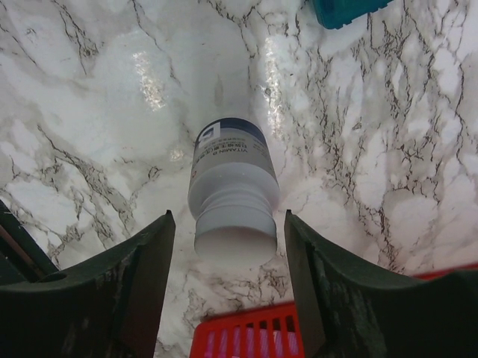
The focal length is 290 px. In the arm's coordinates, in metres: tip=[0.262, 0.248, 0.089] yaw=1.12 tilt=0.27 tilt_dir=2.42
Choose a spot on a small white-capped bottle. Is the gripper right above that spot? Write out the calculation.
Small white-capped bottle: pixel (231, 190)
Spot straight below the gripper: (229, 219)
Offset right in the picture ≈ 0.002 m
Offset up in the picture ≈ 0.019 m
Picture right, in the arm's axes = (cos(yaw), sin(yaw)) = (cos(1.12), sin(1.12)) = (0.436, 0.900)
Picture up, in the arm's axes = (-sin(yaw), cos(yaw)) = (-0.900, 0.436)
Move = offset right · picture right + offset up · picture up = 0.002 · (0.436, 0.900) + 0.019 · (-0.900, 0.436) = (-0.016, 0.010) m
Goal = tip + move = (0.262, 0.248) + (-0.016, 0.010) = (0.246, 0.258) m
Length of the move = √((-0.016)² + 0.010²) = 0.019 m
Lined up (within 0.02 m)? 0.019 < 0.02, so yes
